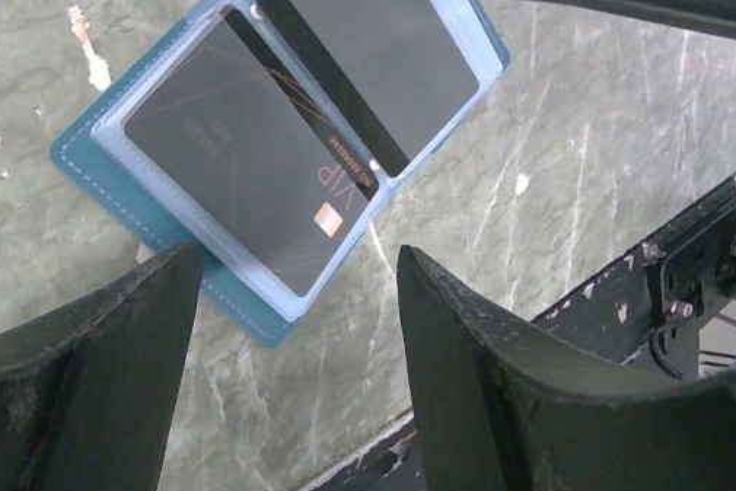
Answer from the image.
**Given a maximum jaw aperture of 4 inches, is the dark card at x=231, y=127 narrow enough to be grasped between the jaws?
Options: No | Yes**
Yes

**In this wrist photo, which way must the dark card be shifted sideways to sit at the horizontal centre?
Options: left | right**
right

